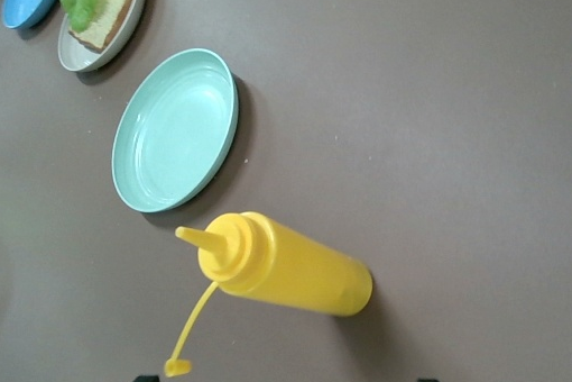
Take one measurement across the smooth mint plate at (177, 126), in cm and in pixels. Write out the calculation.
Actual size ≈ 19.6 cm
Opposite edges: (137, 210), (214, 54)
Size in pixels = √((214 - 137)² + (210 - 54)²) = 174 px
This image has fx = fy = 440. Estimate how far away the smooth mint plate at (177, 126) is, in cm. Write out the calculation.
Depth = focal length · actual size / size in pixels = 440 · 19.6 / 174 = 49.6 cm
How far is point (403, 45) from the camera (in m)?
0.387
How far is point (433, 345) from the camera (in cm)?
30.8
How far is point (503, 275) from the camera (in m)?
0.296
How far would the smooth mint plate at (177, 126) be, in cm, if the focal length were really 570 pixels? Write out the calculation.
Depth = focal length · actual size / size in pixels = 570 · 19.6 / 174 = 64.2 cm
